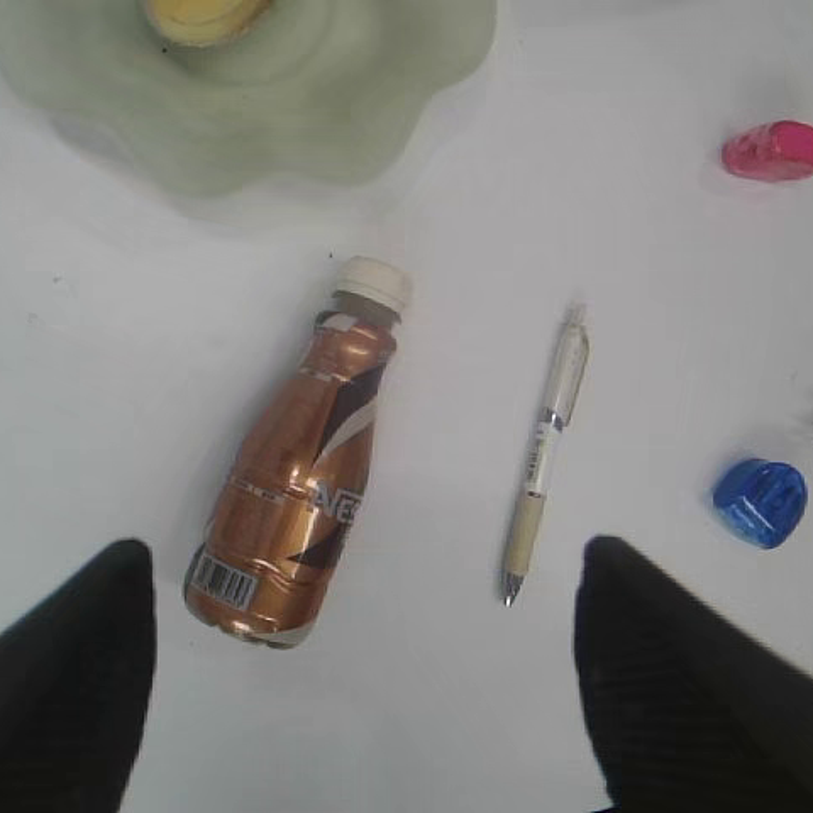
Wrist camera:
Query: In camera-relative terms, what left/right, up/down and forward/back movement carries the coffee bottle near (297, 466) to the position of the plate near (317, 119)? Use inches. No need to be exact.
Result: Right: 0 inches, up: 6 inches and forward: 2 inches
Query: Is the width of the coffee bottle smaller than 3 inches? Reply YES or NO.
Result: YES
